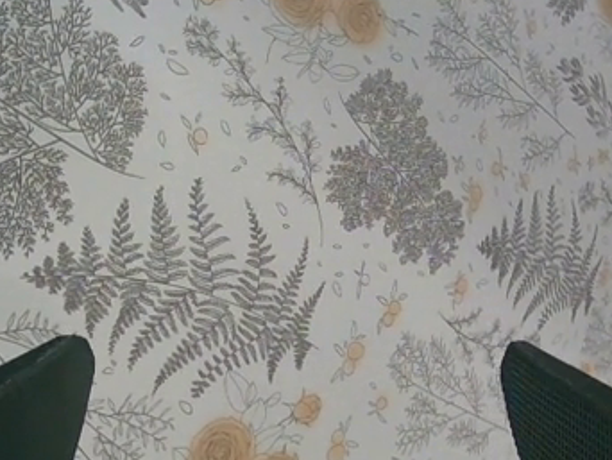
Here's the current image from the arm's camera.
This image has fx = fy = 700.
Prompt: Compare pixel (81, 387) with pixel (165, 206): which one is closer to the camera?
Response: pixel (81, 387)

Prompt: How far does the camera sit from pixel (6, 172) (metres)? Digits only.
Response: 0.27

Prompt: Please tell me the depth of pixel (194, 195) as seen from the camera. Report lengths in metres. Digits only.
Response: 0.33

Prompt: Going by depth from the camera, is pixel (29, 110) the nearer one relative to pixel (518, 233)? Reply YES or NO.
Response: YES.

Prompt: how far pixel (29, 110) from pixel (81, 387)
Report lengths in metres. Digits only.
Response: 0.17

Prompt: What depth does the camera see pixel (271, 294) at (metres)? Digits only.
Response: 0.36

Prompt: What is the distance between pixel (271, 294) and pixel (194, 195), measured point to point (metres)? Digits only.
Response: 0.07

Prompt: What's the as-the-crow-flies distance from pixel (518, 233) to pixel (6, 172) (metres)? Digits only.
Response: 0.34

